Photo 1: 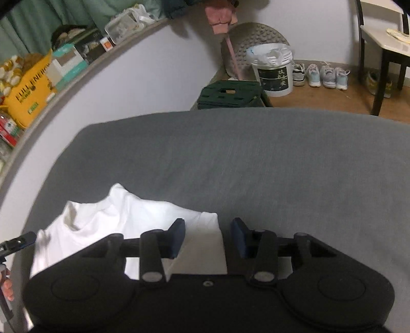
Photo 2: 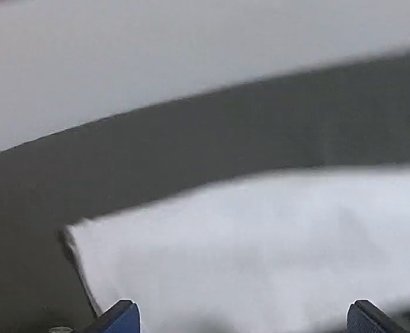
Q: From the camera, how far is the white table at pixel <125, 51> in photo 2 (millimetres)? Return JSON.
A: {"answer_mm": 333}
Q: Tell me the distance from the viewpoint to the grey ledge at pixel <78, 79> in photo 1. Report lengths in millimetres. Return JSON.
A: {"answer_mm": 496}
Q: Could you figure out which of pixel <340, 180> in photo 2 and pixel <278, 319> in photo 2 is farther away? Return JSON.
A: {"answer": "pixel <340, 180> in photo 2"}
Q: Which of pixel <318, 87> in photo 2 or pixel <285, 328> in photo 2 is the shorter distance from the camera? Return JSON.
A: {"answer": "pixel <285, 328> in photo 2"}
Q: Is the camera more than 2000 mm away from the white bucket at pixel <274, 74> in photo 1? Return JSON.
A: {"answer": false}
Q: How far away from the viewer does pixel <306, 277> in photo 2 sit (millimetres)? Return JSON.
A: {"answer_mm": 242}
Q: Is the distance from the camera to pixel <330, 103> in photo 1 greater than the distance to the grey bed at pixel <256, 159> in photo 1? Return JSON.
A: {"answer": true}
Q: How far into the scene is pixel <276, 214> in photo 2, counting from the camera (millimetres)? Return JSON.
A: {"answer_mm": 267}
